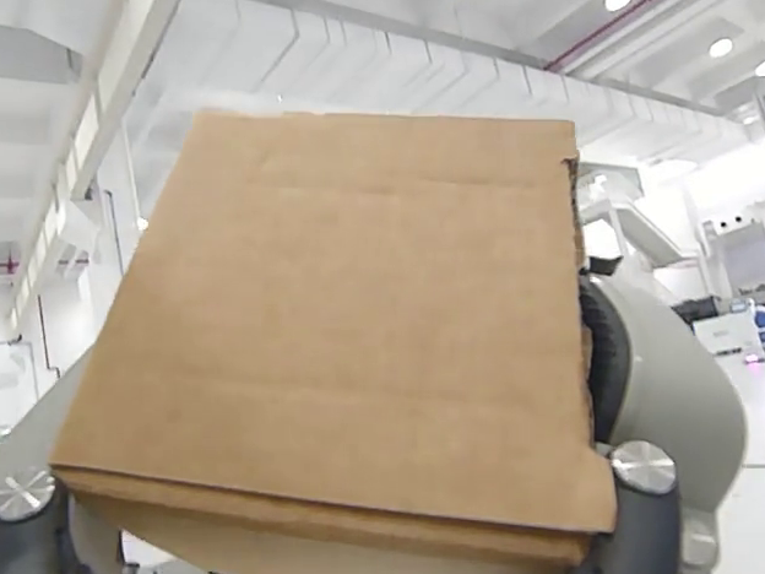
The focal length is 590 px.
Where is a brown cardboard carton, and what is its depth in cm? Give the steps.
Pixel: (332, 386)
Edges: (91, 353), (583, 371)
Apparent span = sqrt((583 - 91)**2 + (371 - 353)**2) = 492 px
Actual span ~ 7.6 cm
Distance = focal length * actual span / apparent span = 590 * 7.6 / 492 = 9.1 cm
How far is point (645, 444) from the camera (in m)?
0.082
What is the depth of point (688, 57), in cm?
741.9
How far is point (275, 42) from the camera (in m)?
6.023
